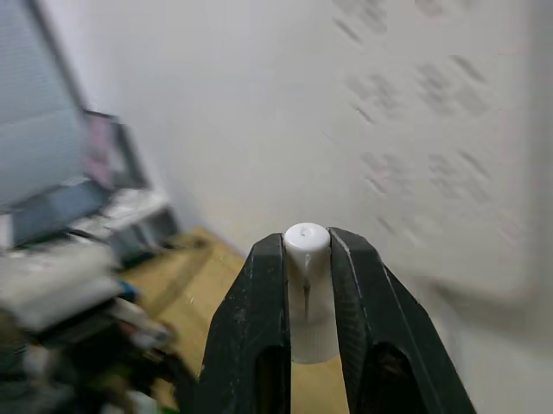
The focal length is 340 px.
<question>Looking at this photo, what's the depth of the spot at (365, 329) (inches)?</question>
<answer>That's 2.4 in.</answer>
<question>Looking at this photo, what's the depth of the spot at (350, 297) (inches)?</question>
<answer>That's 2.8 in.</answer>
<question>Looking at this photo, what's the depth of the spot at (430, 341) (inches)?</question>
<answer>That's 2.4 in.</answer>
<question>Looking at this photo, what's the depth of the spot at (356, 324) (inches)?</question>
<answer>That's 2.6 in.</answer>
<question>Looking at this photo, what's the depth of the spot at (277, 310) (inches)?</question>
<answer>That's 2.5 in.</answer>
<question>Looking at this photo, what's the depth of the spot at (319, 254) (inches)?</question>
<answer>That's 3.6 in.</answer>
